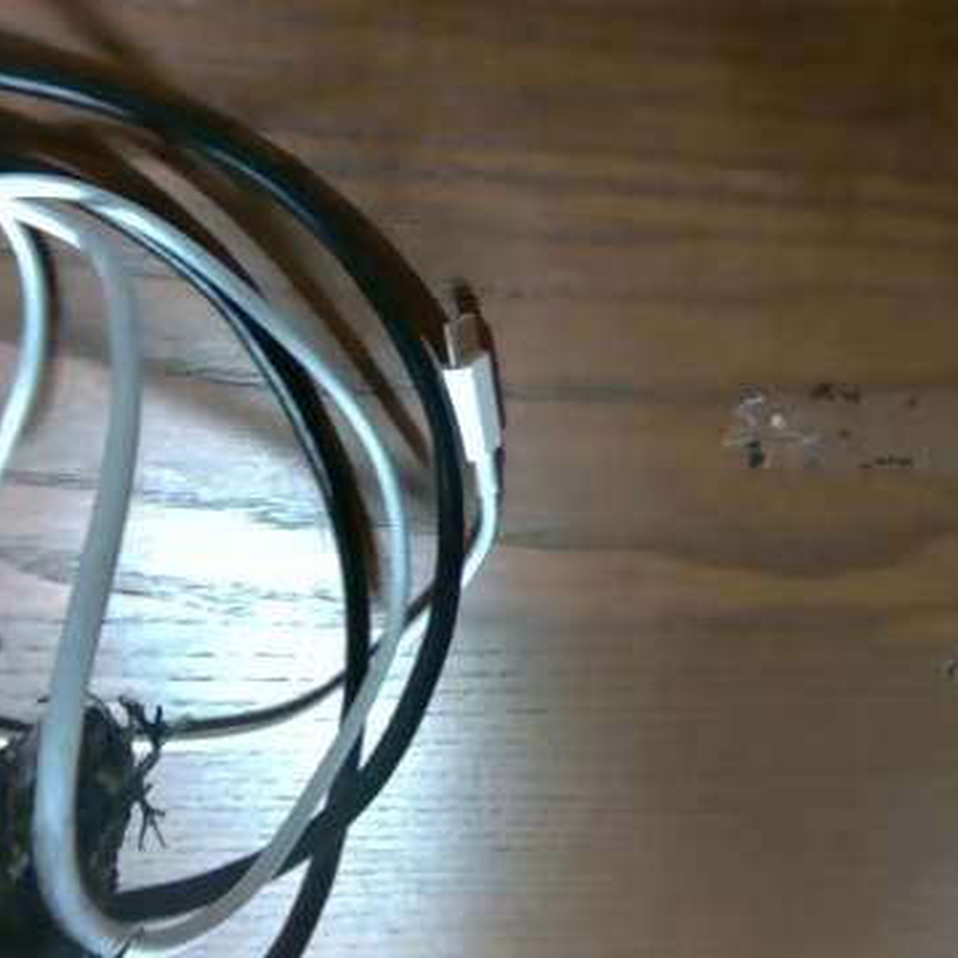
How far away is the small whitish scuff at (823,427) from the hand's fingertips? 9 cm
